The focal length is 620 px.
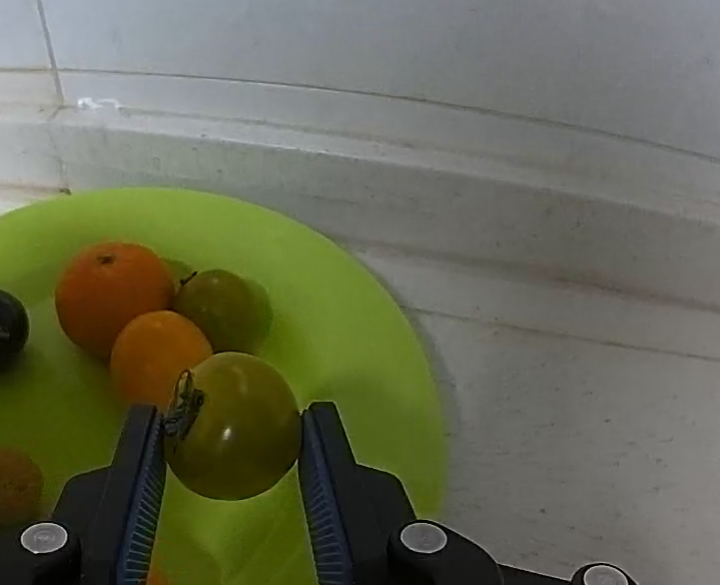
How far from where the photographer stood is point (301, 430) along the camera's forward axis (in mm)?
117

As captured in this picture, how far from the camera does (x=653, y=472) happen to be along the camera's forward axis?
19.3 centimetres

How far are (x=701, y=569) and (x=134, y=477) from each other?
182 millimetres

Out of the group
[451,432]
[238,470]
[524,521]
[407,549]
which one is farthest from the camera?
[451,432]

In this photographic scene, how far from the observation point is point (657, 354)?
0.23 m

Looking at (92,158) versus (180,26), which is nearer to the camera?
(180,26)

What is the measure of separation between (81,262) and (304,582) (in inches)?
4.88

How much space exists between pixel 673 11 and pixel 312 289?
16.3 centimetres

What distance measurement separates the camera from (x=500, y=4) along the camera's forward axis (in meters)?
0.19

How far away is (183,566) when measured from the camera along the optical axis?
0.15 metres

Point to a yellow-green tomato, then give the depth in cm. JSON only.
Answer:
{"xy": [235, 424], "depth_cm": 10.9}

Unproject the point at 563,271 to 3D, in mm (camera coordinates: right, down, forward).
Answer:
(86, -8, 249)

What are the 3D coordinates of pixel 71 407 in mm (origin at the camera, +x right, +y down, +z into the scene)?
(-94, 40, 187)

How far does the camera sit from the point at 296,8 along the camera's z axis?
204 millimetres

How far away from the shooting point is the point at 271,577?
5.97 inches

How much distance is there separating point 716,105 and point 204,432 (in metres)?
0.21

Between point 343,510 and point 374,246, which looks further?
point 374,246

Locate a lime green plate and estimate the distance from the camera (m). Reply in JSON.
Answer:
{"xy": [374, 329], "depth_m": 0.203}

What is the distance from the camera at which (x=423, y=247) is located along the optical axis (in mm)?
253
